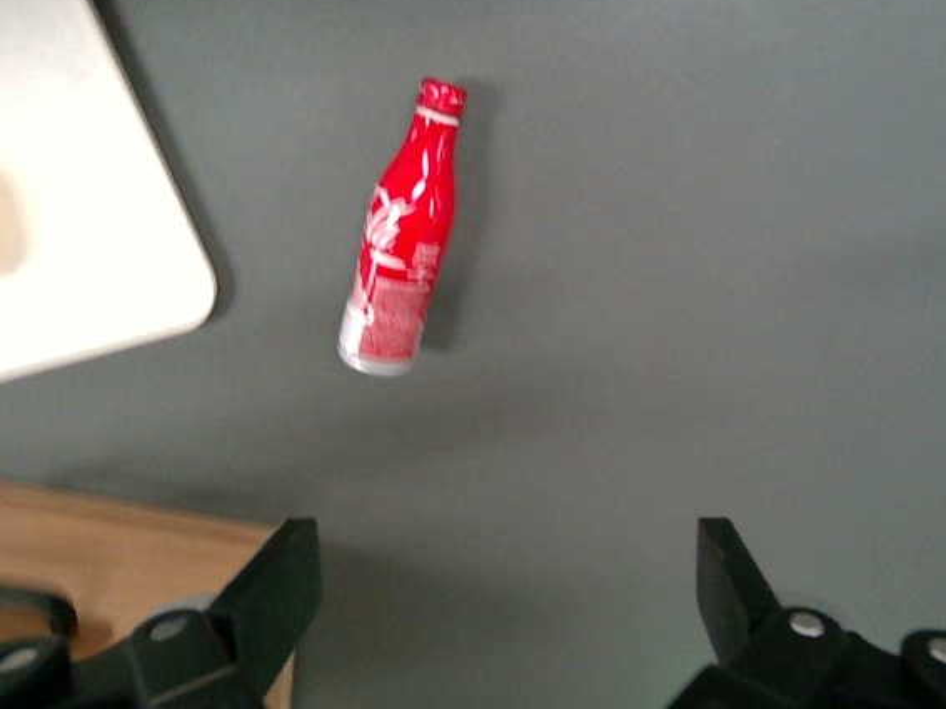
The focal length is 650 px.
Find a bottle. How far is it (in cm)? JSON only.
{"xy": [409, 212], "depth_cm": 37.9}
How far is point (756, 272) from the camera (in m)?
0.443
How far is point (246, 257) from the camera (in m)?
0.445
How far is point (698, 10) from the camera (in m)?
0.390
